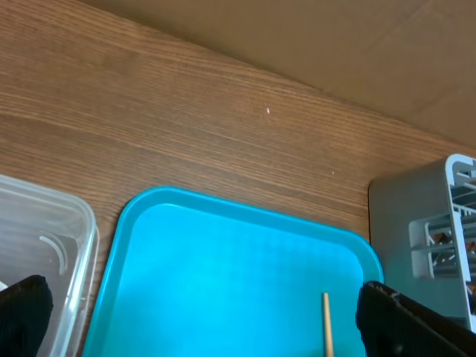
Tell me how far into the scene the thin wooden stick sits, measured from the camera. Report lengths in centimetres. 35.3
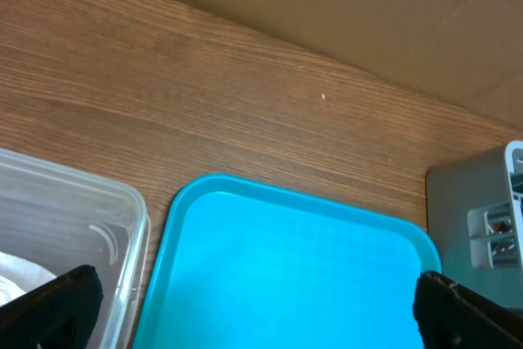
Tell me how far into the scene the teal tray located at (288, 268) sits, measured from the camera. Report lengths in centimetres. 33.2
